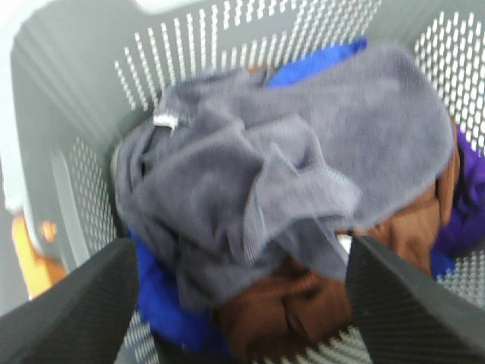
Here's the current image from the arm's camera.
- What lateral and vertical jog brings the TCP onto the line toward the grey perforated basket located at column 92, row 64 (centimeters)? Format: JSON Count right and up as positive.
- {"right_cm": -10.1, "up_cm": 4.5}
- Given the gripper's current pointing direction, how far ahead of the fingertips is the grey perforated basket (centimeters)? Format: JSON
- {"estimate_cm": 17.0}
